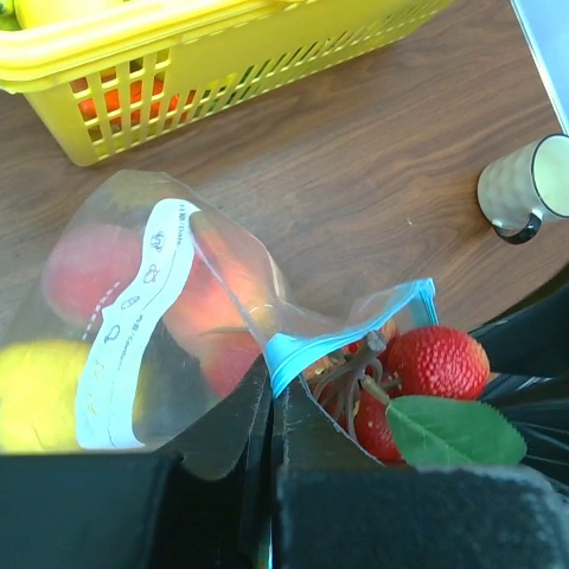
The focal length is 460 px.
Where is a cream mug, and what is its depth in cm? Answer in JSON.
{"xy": [542, 183], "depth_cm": 47.2}
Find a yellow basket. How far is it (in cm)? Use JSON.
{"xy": [205, 56], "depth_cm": 27.3}
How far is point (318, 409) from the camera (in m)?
0.102
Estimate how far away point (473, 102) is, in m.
0.552
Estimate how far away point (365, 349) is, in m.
0.179
